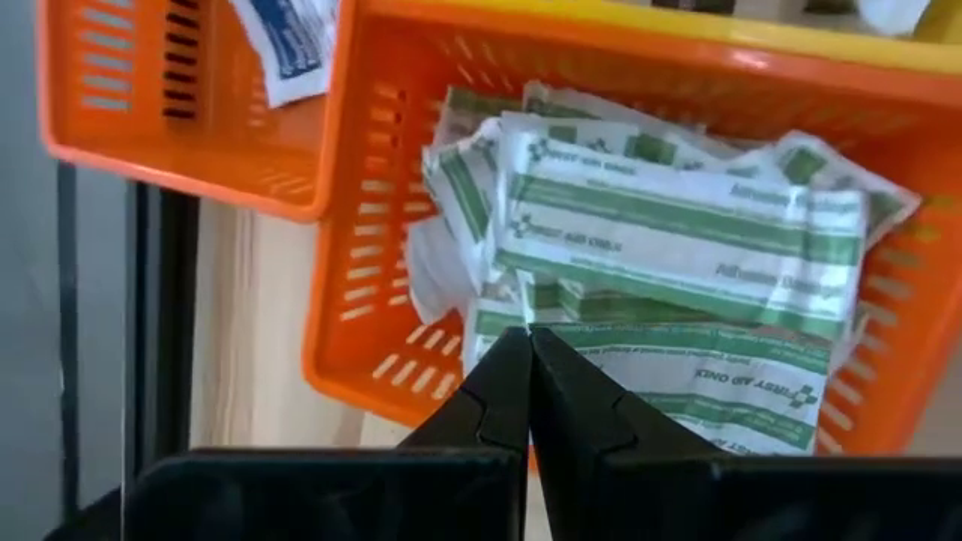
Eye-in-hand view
If they were exactly equal in size, which would fill less of the frame: the white packet @ (289, 24) or the green-and-white packet @ (723, 245)? the white packet
If the robot exchanged the positions of the green-and-white packet @ (723, 245) and the white packet @ (289, 24), would the white packet @ (289, 24) appear on the left or right of the green-and-white packet @ (723, 245)? right
If the green-and-white packet @ (723, 245) were pushed directly toward the centre of the photo, which way would it move in the image, left or right? left
Turning the image 90 degrees clockwise, in which half would the white packet @ (289, 24) land, bottom or top? top
